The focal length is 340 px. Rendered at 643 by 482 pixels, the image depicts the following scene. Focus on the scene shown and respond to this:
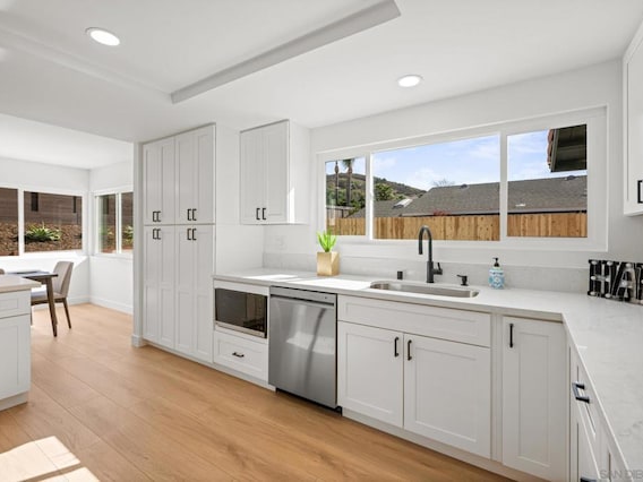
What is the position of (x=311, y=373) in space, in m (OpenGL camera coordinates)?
(-0.07, -0.98, -2.52)

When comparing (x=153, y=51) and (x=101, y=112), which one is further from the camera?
(x=101, y=112)

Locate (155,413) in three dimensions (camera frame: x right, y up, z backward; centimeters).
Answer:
(-118, -123, -246)

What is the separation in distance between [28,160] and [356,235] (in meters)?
5.62

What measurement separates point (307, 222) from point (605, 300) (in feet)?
7.57

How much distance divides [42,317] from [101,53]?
4.90 m

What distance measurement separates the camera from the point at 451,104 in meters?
2.56

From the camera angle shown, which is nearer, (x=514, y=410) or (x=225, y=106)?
(x=514, y=410)

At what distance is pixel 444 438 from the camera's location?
196cm

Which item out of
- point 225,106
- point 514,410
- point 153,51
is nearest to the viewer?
point 514,410

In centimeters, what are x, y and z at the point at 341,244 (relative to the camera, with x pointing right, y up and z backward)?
(18, -4, -318)

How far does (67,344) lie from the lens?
13.1 ft

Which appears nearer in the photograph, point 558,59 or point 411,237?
point 558,59

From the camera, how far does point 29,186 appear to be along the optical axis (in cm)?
559

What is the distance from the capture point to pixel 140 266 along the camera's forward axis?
12.8ft

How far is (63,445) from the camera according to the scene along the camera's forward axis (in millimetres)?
2096

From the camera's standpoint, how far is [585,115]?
216 cm

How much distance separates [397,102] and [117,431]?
3.02m

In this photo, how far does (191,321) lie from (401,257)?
6.90 ft

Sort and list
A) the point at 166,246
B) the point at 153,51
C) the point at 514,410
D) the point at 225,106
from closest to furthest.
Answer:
the point at 514,410 → the point at 153,51 → the point at 225,106 → the point at 166,246

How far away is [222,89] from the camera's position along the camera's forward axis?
244cm

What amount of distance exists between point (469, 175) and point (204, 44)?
202 centimetres

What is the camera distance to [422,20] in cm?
162
